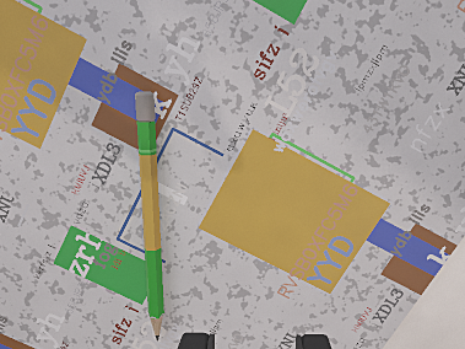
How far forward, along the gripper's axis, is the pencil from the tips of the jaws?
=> 8.4 centimeters
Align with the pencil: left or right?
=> left
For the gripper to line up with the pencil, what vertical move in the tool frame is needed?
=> up 1.9 centimeters
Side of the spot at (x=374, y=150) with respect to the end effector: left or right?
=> right
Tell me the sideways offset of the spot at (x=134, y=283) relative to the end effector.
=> left 7.1 centimeters
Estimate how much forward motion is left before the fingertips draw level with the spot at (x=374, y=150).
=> 9.1 centimeters
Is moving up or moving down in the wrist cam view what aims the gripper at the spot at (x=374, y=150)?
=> up
